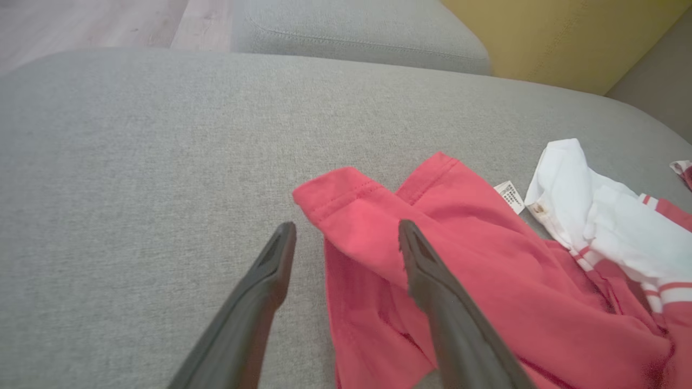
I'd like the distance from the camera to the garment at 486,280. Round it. ~12 centimeters
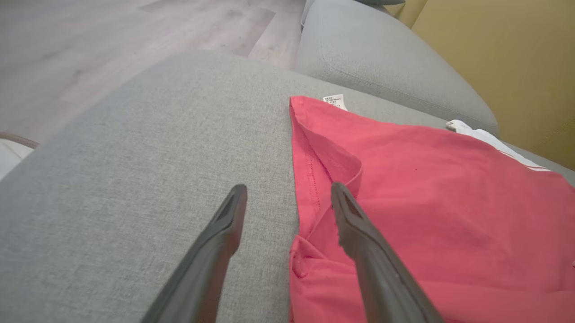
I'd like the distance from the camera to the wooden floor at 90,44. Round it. ~88 centimeters
